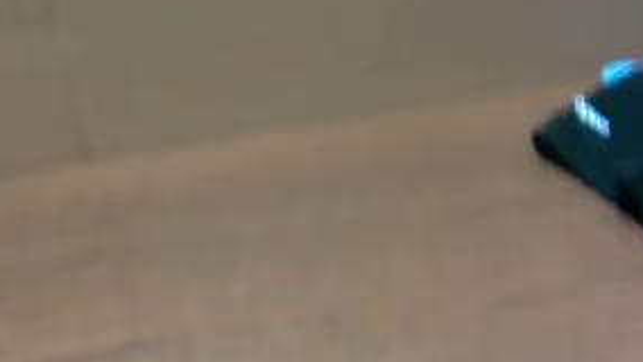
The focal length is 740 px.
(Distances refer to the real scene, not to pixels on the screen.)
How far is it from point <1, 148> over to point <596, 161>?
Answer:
450 mm
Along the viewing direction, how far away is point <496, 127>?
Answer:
590 mm
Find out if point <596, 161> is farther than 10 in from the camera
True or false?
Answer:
true
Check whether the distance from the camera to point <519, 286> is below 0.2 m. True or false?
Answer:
false
